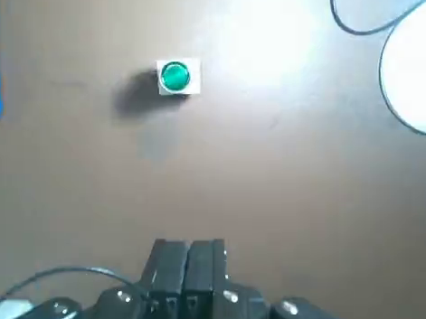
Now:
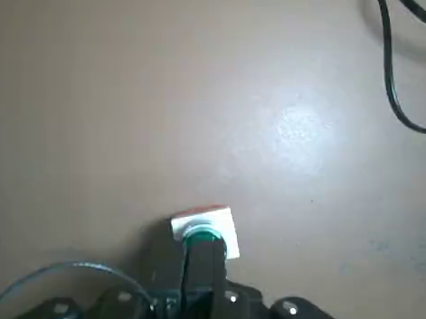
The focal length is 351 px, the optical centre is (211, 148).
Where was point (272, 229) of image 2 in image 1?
[228, 88]
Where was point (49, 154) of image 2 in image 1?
[68, 9]
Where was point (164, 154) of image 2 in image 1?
[155, 21]
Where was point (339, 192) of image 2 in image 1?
[280, 68]
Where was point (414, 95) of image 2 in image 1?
[349, 2]
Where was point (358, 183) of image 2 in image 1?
[295, 64]
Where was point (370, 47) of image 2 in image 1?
out of view
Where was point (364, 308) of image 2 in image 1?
[283, 153]
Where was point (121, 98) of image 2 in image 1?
out of view
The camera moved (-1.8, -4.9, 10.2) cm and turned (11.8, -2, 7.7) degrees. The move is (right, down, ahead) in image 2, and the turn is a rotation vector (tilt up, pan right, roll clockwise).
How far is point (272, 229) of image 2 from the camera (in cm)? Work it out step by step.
Match in image 1: (228, 88)
Lens distortion: small
Corrected for the turn = (228, 88) rotated by (-11.8, 2, -7.7) degrees = (237, 158)
Disparity in y = 158 - 229 = -71 px
Pixels from centre = 158 - 148 = 10 px
Depth = (focal length * move down - pixels from centre * move ahead) / disparity = (351 * (-4.9) - 10 * 10.2) / (-71) = (-1719.9 - 102) / (-71) = -1821.9 / (-71) = 25.7 cm
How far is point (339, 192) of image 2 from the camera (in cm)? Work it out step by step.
Match in image 1: (280, 68)
Lens distortion: small
Corrected for the turn = (280, 68) rotated by (-11.8, 2, -7.7) degrees = (284, 132)
Disparity in y = 132 - 192 = -60 px
Pixels from centre = 132 - 148 = -16 px
Depth = (focal length * move down - pixels from centre * move ahead) / disparity = (351 * (-4.9) - (-16) * 10.2) / (-60) = (-1719.9 - (-163.2)) / (-60) = -1556.7 / (-60) = 25.9 cm
